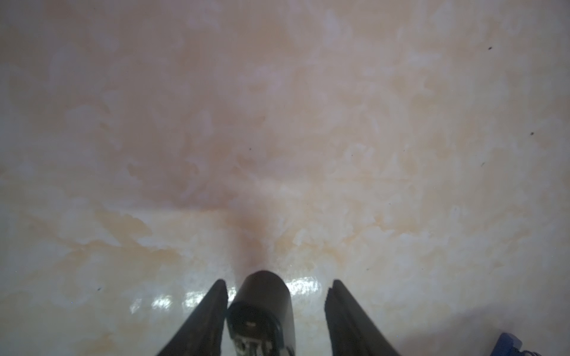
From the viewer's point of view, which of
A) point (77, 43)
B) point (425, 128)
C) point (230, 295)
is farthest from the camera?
point (425, 128)

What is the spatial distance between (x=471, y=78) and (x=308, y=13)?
0.483 feet

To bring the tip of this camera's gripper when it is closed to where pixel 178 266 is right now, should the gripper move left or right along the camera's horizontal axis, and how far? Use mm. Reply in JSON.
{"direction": "left", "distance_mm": 61}

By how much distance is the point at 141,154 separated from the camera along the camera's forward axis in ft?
0.358

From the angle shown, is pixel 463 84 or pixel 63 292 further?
pixel 463 84

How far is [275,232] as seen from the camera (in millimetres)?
138

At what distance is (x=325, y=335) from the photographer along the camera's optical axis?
0.549 feet

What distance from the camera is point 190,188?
0.119m

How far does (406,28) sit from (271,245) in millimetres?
171

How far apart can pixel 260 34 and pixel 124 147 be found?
9.5 centimetres

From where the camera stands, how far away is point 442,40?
0.489 ft

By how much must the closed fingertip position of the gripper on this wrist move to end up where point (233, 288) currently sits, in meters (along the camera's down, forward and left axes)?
(0.020, 0.043, 0.030)

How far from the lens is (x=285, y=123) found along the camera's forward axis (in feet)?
0.418

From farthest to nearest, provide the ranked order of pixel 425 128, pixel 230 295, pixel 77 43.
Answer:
1. pixel 425 128
2. pixel 230 295
3. pixel 77 43

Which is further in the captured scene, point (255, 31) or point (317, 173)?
point (317, 173)

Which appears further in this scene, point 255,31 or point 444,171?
point 444,171

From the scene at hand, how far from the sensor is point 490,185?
0.631 ft

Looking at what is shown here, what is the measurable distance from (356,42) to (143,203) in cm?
16.2

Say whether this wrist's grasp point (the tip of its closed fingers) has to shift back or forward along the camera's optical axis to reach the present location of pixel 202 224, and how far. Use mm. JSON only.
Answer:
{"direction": "forward", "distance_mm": 30}

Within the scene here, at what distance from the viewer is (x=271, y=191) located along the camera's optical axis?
13.3 centimetres

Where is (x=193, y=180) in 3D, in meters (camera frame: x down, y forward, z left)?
(0.002, 0.118, 0.050)

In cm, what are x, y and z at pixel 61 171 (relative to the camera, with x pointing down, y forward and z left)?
(-0.3, 10.1, 11.0)

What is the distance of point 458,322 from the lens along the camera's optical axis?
216mm

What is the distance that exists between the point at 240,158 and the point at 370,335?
0.099 meters

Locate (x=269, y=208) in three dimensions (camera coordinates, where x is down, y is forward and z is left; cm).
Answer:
(1.9, 13.4, 0.6)

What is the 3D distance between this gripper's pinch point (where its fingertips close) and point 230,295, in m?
0.059

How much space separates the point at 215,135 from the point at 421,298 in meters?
0.233
